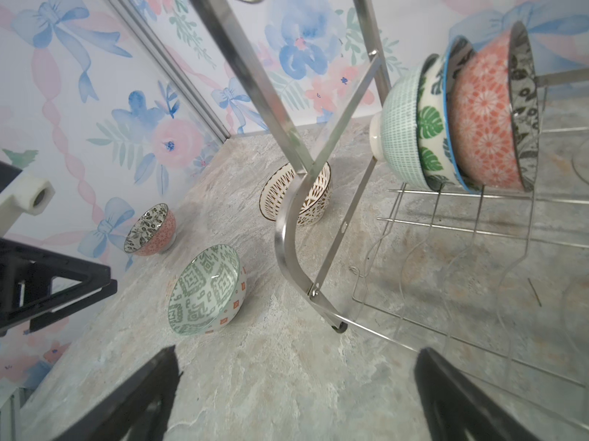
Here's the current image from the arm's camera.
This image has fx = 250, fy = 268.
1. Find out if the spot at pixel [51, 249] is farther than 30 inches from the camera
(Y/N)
N
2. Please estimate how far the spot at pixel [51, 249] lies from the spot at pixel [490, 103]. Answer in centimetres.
about 75.8 centimetres
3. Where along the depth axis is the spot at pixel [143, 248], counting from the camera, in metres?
about 0.486 metres
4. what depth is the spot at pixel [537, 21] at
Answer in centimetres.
about 28.6 centimetres
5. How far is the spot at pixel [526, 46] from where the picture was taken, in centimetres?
about 19.9 centimetres
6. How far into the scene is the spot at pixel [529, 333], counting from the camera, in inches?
about 7.5 inches
